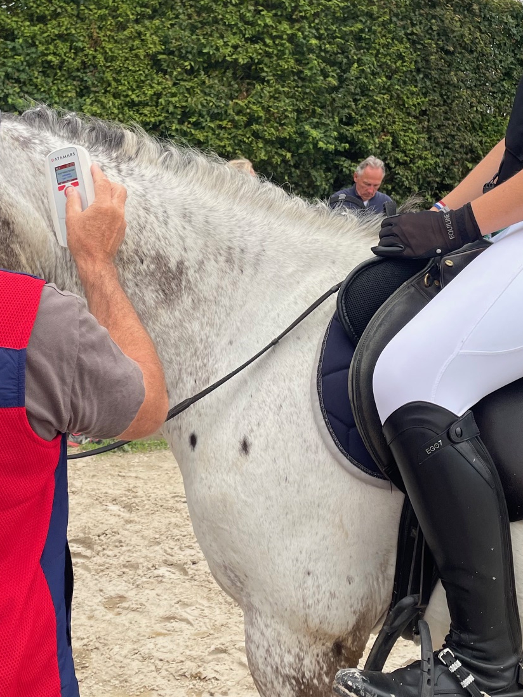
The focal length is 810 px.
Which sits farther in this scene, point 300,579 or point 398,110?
point 398,110

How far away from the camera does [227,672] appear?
12.5ft

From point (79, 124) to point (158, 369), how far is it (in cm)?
102

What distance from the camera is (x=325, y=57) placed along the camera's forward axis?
9211 mm

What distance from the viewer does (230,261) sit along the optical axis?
224cm

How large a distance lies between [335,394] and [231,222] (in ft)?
1.97

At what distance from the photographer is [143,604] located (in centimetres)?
433

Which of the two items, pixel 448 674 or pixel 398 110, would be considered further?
pixel 398 110

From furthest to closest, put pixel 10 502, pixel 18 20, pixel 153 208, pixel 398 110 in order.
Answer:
pixel 398 110, pixel 18 20, pixel 153 208, pixel 10 502

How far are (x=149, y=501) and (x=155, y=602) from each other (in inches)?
50.2

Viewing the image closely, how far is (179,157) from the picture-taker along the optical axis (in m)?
2.31

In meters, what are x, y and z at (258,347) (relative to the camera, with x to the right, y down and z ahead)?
(-0.01, -0.01, 2.16)

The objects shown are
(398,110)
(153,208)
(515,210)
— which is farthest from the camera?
(398,110)

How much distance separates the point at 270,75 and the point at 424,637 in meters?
7.60

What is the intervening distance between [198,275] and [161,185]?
28 centimetres

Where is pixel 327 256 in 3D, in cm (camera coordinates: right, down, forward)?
(19, -27, 232)

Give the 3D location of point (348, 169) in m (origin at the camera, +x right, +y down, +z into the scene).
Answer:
(1.04, -2.17, 9.67)

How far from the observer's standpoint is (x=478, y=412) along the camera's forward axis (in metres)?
1.89

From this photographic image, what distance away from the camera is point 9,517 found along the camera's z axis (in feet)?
3.94

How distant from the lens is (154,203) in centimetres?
217

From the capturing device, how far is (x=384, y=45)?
972 cm

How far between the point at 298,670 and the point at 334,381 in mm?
728

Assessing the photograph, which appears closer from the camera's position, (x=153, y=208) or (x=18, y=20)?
(x=153, y=208)
